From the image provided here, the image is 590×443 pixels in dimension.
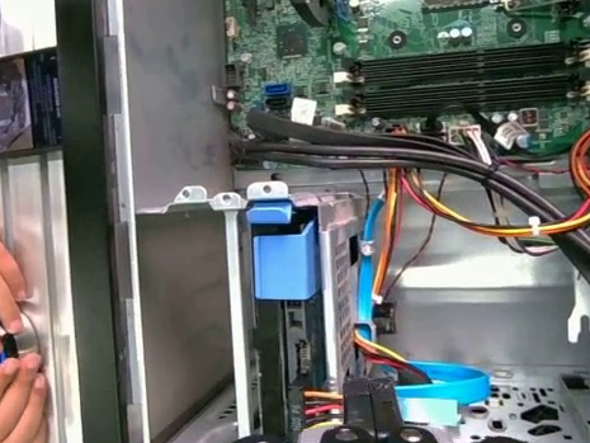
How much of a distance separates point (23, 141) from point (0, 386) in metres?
0.19

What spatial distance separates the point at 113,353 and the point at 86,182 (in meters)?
0.07

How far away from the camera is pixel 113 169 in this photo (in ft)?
0.69

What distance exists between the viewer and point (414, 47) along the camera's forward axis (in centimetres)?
31.7

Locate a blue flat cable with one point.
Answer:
(440, 383)

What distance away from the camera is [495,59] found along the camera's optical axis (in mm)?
300

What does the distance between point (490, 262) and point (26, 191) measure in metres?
0.38

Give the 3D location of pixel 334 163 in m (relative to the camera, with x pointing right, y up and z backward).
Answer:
(0.021, 0.031, -0.267)

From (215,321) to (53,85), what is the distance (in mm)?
230

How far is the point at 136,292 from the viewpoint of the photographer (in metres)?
0.21

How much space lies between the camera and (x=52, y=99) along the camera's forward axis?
0.40 metres

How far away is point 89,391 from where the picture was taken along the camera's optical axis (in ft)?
0.71

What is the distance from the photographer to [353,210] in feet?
0.91

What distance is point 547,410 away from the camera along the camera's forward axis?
28.5 cm

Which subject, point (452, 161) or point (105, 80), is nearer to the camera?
point (105, 80)

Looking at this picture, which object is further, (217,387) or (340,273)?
(217,387)

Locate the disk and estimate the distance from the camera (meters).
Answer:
(341, 272), 0.233 meters

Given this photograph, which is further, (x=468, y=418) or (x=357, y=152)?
(x=468, y=418)

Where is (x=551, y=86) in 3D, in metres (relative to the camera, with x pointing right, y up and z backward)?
(0.157, 0.082, -0.291)
